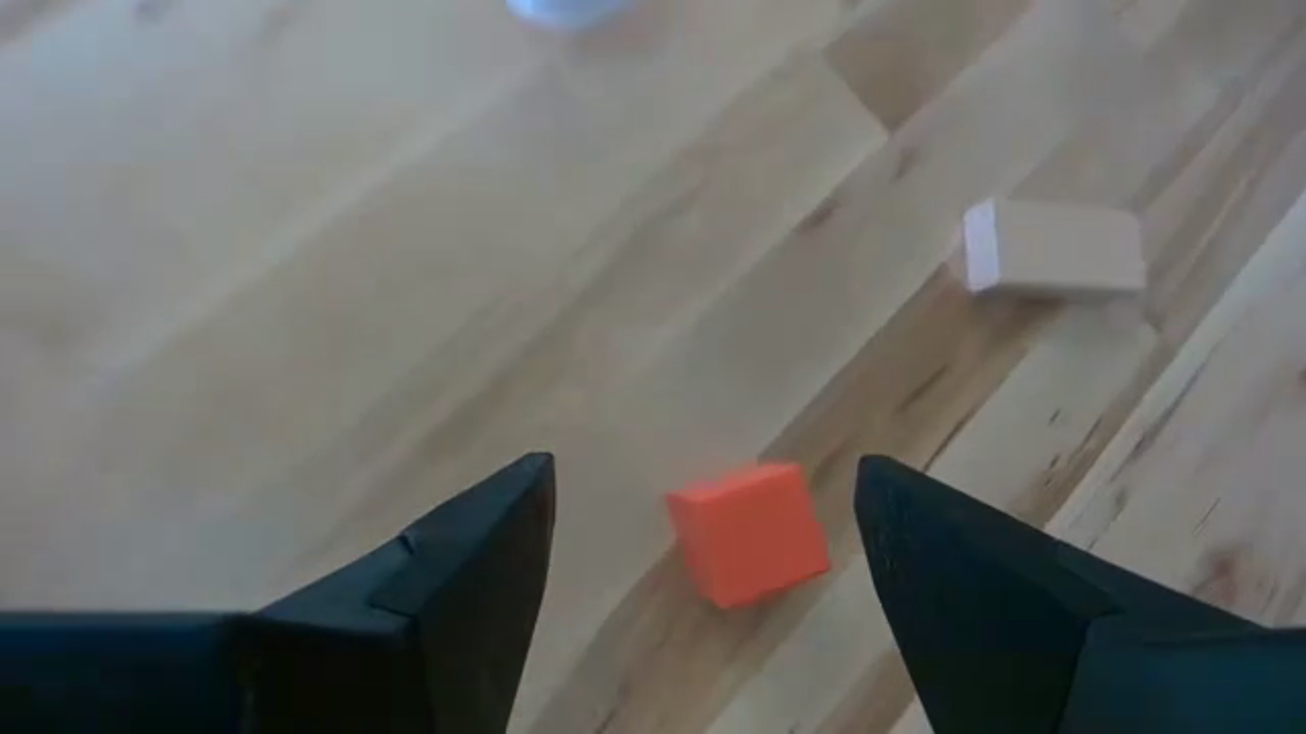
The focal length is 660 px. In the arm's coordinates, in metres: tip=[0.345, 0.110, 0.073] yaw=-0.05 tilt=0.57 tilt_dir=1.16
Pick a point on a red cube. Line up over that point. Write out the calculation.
Red cube: at (745, 535)
Going straight down, the gripper lands at: (631, 492)
Gap right in the picture ≈ 0.025 m
Gap up in the picture ≈ -0.011 m
Picture right, in the arm's axes = (cos(yaw), sin(yaw)) = (cos(-0.05), sin(-0.05)) = (0.999, -0.050)
Picture up, in the arm's axes = (-sin(yaw), cos(yaw)) = (0.050, 0.999)
Move = gap right × picture right + gap up × picture up = 0.025 × (0.999, -0.050) + (-0.011) × (0.050, 0.999) = (0.024, -0.012) m
Target = tip + move = (0.345, 0.110) + (0.024, -0.012) = (0.369, 0.098) m
Distance to move = √(0.024² + (-0.012)²) = 0.027 m
Already lined up (within 0.02 m)? 0.027 ≥ 0.02, so no
